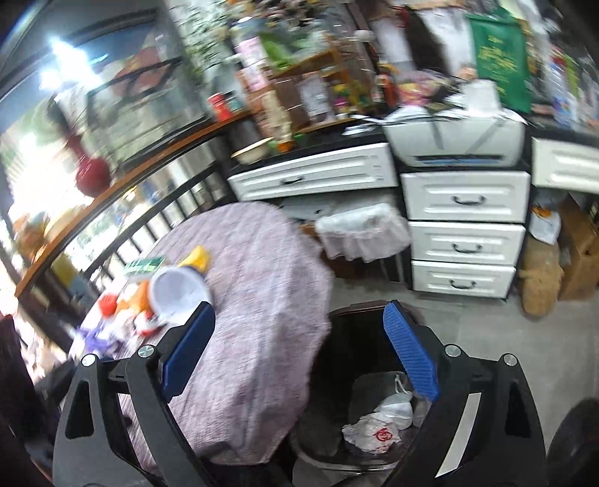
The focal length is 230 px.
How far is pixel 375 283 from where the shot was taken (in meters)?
1.11

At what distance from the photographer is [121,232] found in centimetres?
114.9

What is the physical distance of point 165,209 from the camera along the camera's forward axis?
1.40m

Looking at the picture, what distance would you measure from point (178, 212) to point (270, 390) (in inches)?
61.81

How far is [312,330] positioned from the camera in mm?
263

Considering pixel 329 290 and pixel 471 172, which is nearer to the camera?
pixel 329 290

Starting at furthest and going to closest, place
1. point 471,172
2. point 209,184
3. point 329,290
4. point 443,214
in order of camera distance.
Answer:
point 209,184
point 443,214
point 471,172
point 329,290

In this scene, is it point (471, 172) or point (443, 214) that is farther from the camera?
point (443, 214)

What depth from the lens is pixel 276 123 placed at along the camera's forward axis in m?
0.83

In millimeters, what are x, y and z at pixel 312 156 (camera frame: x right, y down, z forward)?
(43, -305, 771)

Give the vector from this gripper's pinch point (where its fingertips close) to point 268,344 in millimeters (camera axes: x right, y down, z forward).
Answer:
(-34, 71, 99)

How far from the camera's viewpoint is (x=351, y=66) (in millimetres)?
732

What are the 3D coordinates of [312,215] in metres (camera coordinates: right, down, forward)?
(0.055, -0.125, 1.041)

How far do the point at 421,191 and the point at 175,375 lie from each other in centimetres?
74.8

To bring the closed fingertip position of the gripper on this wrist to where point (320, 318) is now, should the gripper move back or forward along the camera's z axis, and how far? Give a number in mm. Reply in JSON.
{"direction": "forward", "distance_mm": 153}

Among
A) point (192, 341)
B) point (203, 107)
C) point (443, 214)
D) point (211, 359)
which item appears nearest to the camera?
point (192, 341)

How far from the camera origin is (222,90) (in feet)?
4.02

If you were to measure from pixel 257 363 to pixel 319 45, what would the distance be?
37.48 inches

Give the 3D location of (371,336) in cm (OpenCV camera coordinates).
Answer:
(15.5, 20.2, 45.2)

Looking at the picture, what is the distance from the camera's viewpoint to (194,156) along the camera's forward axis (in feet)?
5.10

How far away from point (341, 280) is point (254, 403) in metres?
1.07

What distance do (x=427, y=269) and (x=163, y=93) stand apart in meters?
1.83

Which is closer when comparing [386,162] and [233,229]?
[233,229]

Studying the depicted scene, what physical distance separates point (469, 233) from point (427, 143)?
0.34 meters

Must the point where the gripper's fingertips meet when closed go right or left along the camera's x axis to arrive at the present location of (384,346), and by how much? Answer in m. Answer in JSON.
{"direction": "right", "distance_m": 0.191}

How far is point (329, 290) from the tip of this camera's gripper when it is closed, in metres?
0.20

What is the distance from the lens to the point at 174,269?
0.883 ft
